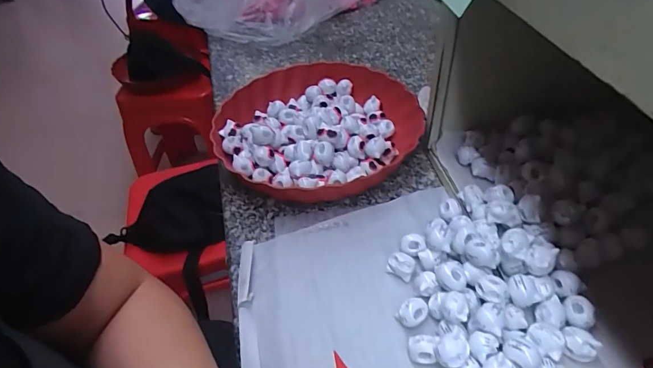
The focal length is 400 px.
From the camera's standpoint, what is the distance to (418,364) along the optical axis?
0.311 m

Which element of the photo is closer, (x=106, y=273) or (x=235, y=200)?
(x=106, y=273)

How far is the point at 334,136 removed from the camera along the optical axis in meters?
0.443

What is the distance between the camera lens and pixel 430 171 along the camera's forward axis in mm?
480

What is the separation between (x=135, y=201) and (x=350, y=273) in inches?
29.27

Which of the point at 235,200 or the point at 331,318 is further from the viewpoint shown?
the point at 235,200

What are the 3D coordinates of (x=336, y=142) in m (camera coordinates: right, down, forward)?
(0.012, -0.047, 0.452)

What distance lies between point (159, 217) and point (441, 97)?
553mm

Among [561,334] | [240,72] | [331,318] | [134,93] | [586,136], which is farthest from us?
[134,93]

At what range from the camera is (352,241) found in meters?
0.405

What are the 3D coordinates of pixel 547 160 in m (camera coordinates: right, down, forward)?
(0.232, -0.025, 0.417)

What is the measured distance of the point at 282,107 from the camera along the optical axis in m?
0.538

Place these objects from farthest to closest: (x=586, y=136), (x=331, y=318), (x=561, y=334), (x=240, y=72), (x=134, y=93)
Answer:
(x=134, y=93) > (x=240, y=72) > (x=586, y=136) > (x=331, y=318) > (x=561, y=334)

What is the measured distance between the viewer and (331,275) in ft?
1.246

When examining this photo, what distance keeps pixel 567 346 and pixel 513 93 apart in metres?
0.241

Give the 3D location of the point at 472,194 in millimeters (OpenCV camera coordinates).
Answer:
(147, 10, 402)

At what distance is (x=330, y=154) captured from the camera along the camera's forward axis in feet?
1.465

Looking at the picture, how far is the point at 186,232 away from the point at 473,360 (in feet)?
1.938

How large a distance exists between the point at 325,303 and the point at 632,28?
0.288m

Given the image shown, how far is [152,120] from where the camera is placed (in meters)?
1.323

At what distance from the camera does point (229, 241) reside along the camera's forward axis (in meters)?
0.427

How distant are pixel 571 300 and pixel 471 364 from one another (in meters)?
0.100

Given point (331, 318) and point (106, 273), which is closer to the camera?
point (106, 273)
